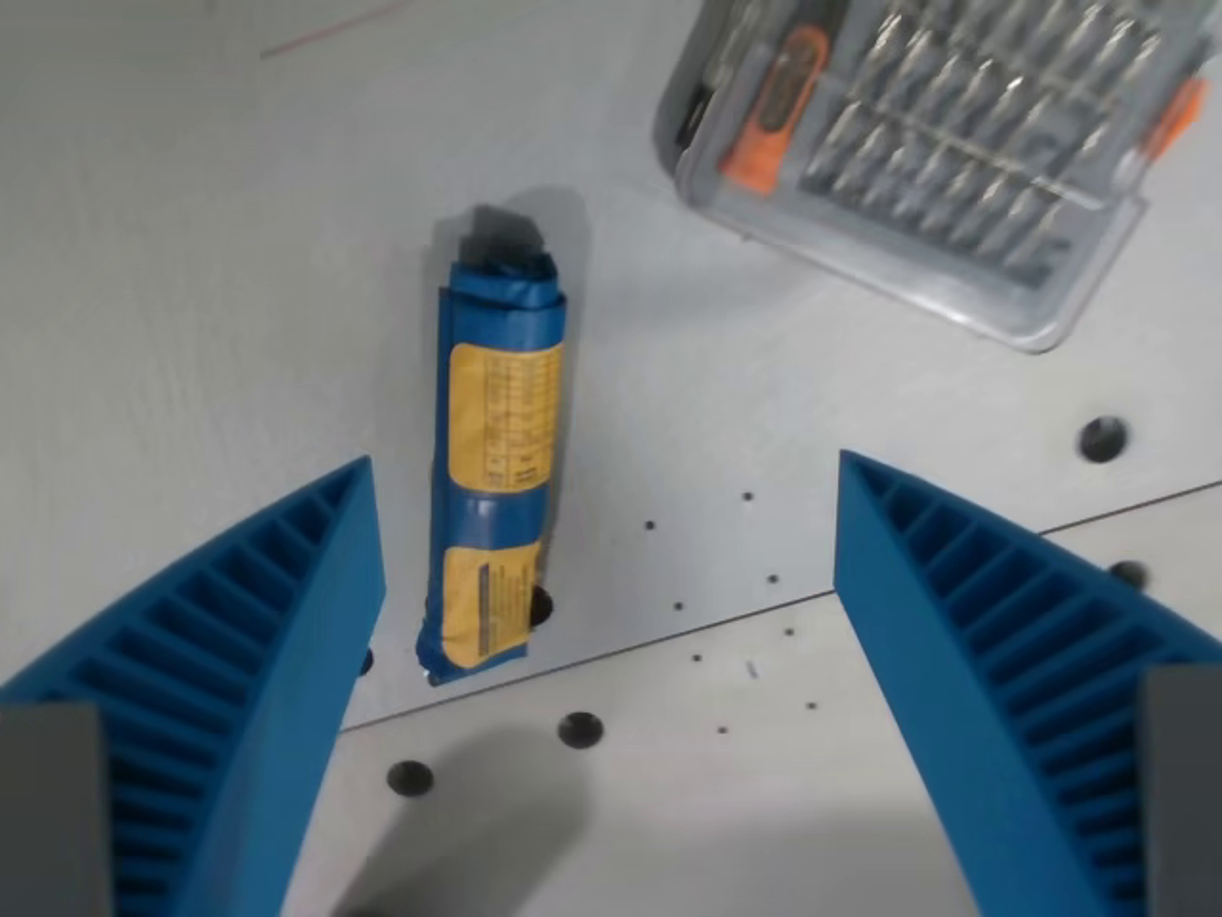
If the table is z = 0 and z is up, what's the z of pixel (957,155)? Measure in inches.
0.6 in
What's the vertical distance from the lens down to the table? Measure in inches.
14.1 in
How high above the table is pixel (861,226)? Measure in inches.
0.6 in
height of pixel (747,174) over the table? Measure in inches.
0.7 in
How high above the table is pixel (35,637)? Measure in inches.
0.0 in
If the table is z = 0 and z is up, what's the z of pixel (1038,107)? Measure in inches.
0.6 in
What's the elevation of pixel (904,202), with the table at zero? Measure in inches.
0.6 in
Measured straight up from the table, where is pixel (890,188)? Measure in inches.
0.6 in
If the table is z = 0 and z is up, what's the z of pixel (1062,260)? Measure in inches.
0.6 in
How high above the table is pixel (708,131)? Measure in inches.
0.6 in
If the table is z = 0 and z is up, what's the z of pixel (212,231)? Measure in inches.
0.0 in
